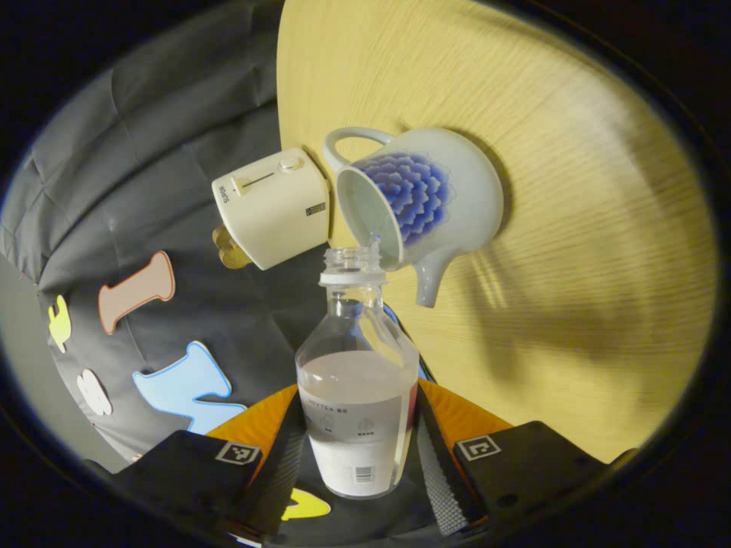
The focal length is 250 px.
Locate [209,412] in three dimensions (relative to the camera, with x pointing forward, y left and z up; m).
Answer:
(0.398, 0.364, -0.373)

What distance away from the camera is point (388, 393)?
0.10 metres

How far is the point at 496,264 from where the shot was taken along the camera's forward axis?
16.5 centimetres

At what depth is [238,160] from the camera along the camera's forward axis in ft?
1.43

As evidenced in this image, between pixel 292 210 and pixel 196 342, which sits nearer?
pixel 292 210

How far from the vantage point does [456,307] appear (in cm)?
24.1

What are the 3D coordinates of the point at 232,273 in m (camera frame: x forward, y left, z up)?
(0.491, 0.300, 0.002)

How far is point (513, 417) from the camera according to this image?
21.3cm

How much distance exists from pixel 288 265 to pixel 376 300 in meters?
0.45

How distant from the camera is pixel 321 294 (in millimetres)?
527

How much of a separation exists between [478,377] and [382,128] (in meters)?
0.32

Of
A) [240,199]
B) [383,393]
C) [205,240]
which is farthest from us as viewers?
[205,240]

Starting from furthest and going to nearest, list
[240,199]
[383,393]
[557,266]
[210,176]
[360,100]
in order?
[210,176]
[240,199]
[360,100]
[557,266]
[383,393]

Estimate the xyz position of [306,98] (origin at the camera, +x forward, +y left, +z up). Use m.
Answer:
(0.236, 0.073, 0.266)

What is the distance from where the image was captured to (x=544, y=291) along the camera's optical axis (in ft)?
0.44

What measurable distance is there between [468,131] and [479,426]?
0.593ft

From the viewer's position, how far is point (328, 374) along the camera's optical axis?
0.10 metres

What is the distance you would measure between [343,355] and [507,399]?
9.80 inches

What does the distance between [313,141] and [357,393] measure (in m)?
0.35

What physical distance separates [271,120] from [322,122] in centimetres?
30.3

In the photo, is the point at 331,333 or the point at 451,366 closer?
the point at 331,333

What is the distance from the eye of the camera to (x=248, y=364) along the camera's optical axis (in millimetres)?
453
